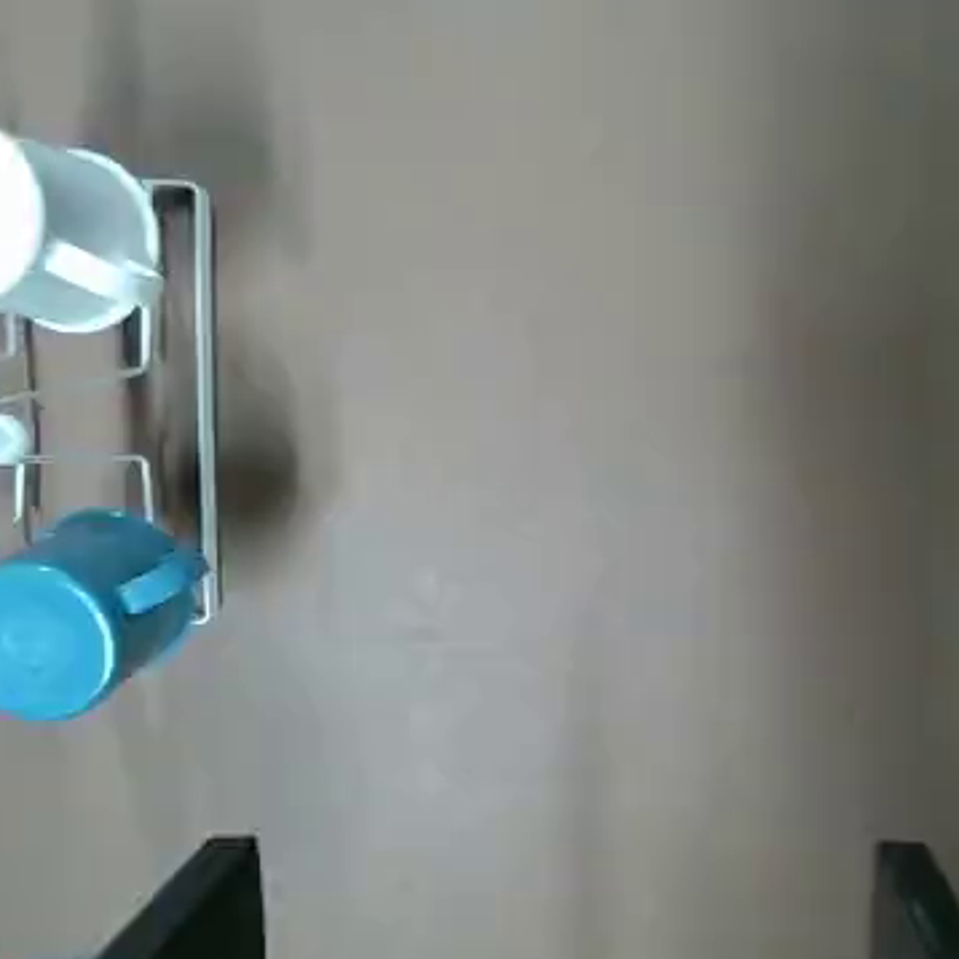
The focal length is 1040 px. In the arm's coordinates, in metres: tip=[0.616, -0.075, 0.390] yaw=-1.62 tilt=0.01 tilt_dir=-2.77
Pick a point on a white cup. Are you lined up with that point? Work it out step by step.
White cup: at (1, 223)
Going straight down, the gripper lands at: (624, 518)
Offset right in the picture ≈ -0.220 m
Offset up in the picture ≈ 0.129 m
Picture right, in the arm's axes = (cos(yaw), sin(yaw)) = (cos(-1.62), sin(-1.62)) = (-0.049, -0.999)
Picture up, in the arm's axes = (-sin(yaw), cos(yaw)) = (0.999, -0.049)
Move = offset right × picture right + offset up × picture up = -0.220 × (-0.049, -0.999) + 0.129 × (0.999, -0.049) = (0.140, 0.213) m
New position = tip + move = (0.616, -0.075) + (0.140, 0.213) = (0.756, 0.138) m
Distance to move = √(0.140² + 0.213²) = 0.255 m
Lined up (within 0.02 m)? 0.255 ≥ 0.02, so no
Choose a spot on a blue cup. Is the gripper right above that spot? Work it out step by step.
Blue cup: at (92, 601)
Going straight down, the gripper lands at: (624, 518)
Offset right in the picture ≈ -0.198 m
Offset up in the picture ≈ -0.010 m
Picture right, in the arm's axes = (cos(yaw), sin(yaw)) = (cos(-1.62), sin(-1.62)) = (-0.049, -0.999)
Picture up, in the arm's axes = (-sin(yaw), cos(yaw)) = (0.999, -0.049)
Move = offset right × picture right + offset up × picture up = -0.198 × (-0.049, -0.999) + (-0.010) × (0.999, -0.049) = (0.000, 0.198) m
New position = tip + move = (0.616, -0.075) + (0.000, 0.198) = (0.616, 0.123) m
Distance to move = √(0.000² + 0.198²) = 0.198 m
Lined up (within 0.02 m)? 0.198 ≥ 0.02, so no
